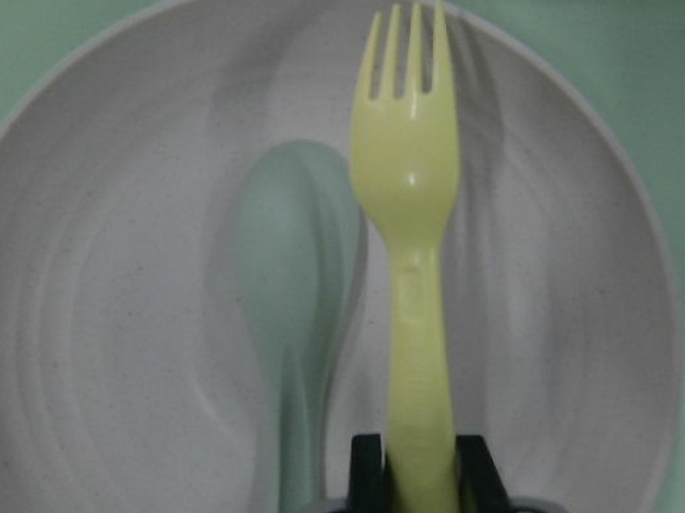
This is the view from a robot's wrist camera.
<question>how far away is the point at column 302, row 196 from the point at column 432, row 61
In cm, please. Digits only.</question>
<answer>5.2</answer>
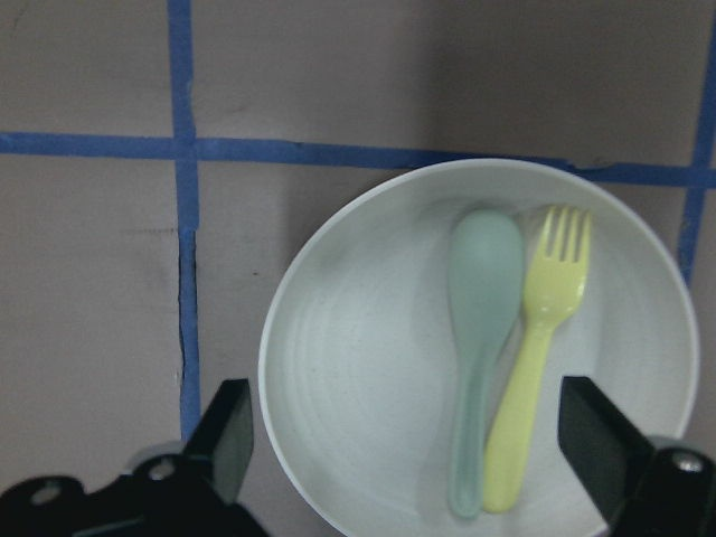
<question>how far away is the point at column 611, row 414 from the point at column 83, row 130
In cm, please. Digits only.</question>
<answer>23.1</answer>
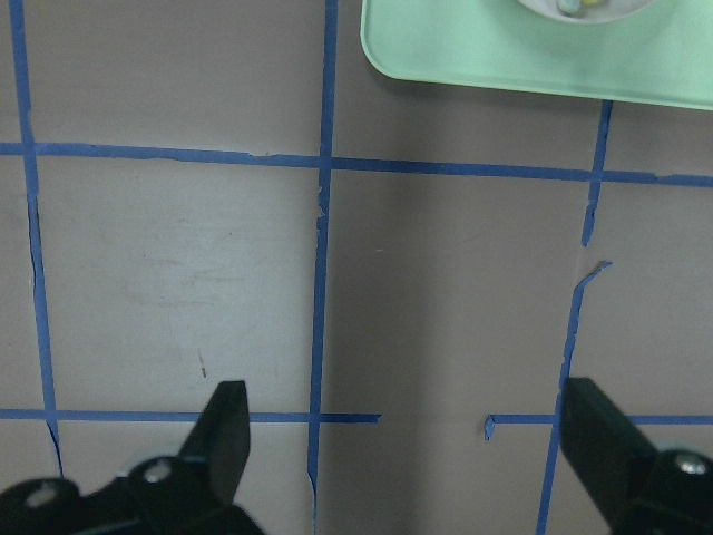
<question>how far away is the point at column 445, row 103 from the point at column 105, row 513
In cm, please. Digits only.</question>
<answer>39.8</answer>
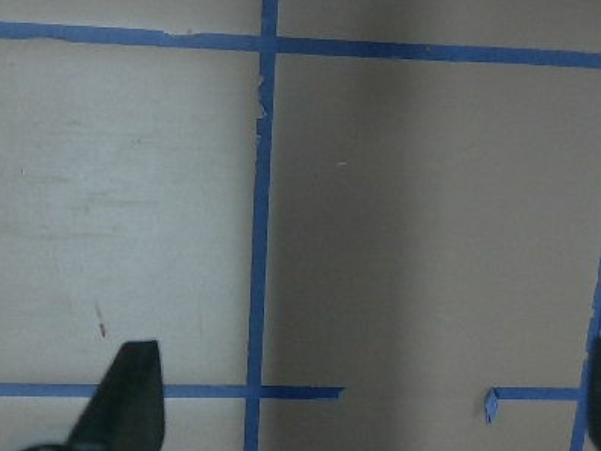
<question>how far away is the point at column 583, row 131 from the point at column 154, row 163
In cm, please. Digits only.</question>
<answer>27.9</answer>
